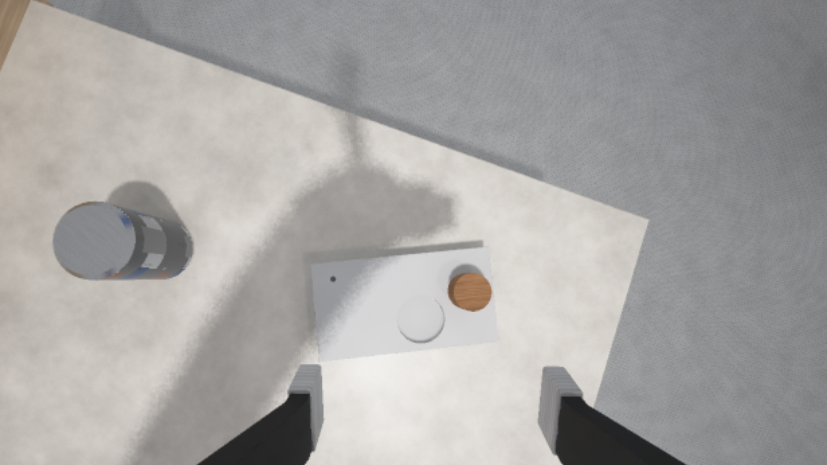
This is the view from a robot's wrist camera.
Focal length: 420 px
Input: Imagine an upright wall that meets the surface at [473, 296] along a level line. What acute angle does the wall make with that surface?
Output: 90 deg.
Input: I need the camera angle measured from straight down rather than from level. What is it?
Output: 8 deg.
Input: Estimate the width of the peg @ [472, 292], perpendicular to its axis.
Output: 38 mm.
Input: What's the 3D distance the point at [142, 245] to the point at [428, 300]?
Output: 278 mm.
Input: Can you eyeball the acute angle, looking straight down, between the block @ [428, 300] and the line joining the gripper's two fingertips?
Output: 6 deg.
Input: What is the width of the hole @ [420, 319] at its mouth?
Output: 52 mm.
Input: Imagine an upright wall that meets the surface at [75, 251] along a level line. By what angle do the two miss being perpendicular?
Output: 0 deg.
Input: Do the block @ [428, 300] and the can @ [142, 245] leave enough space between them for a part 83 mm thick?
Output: Yes.
